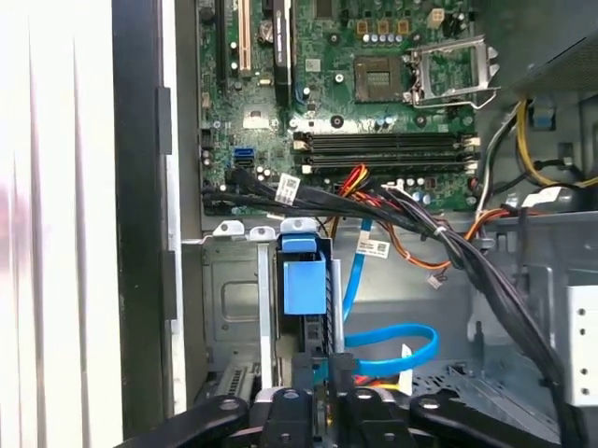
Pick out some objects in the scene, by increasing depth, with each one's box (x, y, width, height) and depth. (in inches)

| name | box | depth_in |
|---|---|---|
| black cable bundle | [203, 169, 383, 279] | 10.8 |
| yellow cable | [329, 165, 39, 76] | 11.0 |
| yellow cable | [516, 101, 82, 87] | 12.2 |
| metal CPU socket bracket | [404, 35, 96, 74] | 12.9 |
| green motherboard | [198, 0, 279, 212] | 12.9 |

